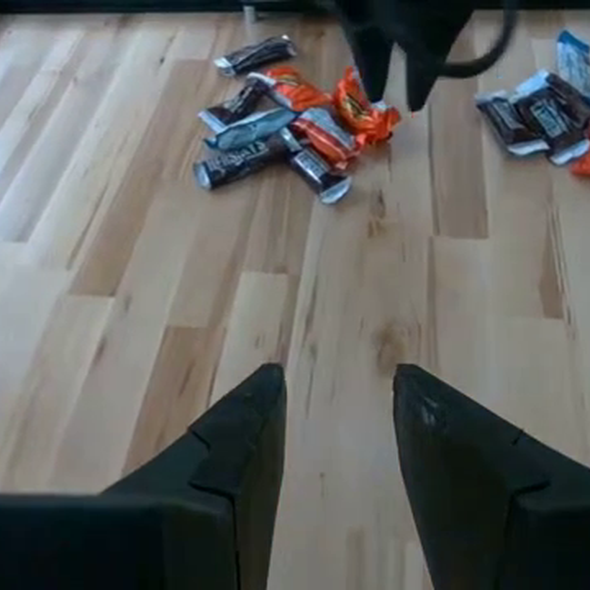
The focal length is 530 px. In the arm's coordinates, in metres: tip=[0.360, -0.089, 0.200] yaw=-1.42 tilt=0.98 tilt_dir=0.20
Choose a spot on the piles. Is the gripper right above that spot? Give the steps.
Piles: pixel (285, 127)
Spot straight below the gripper: (351, 570)
Gap right in the image: about -0.034 m
Gap up in the image: about 0.335 m
Image right, in the arm's axes = (cos(yaw), sin(yaw)) = (cos(-1.42), sin(-1.42)) = (0.150, -0.989)
Image up, in the arm's axes = (-sin(yaw), cos(yaw)) = (0.989, 0.150)
Move = gap right * image right + gap up * image up = -0.034 * (0.150, -0.989) + 0.335 * (0.989, 0.150) = (0.326, 0.084) m
New position = tip + move = (0.360, -0.089) + (0.326, 0.084) = (0.686, -0.005) m
Length of the move = sqrt(0.326^2 + 0.084^2) = 0.337 m
Lined up (within 0.02 m)? 0.337 >= 0.02, so no
